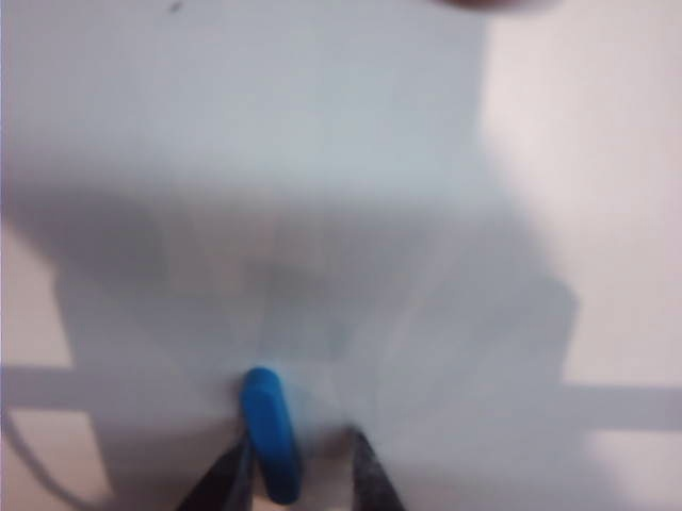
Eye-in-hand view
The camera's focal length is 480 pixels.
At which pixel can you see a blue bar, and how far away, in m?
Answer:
x=269, y=431, 0.090 metres
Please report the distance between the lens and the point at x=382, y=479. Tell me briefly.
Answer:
About 0.082 metres from the camera.
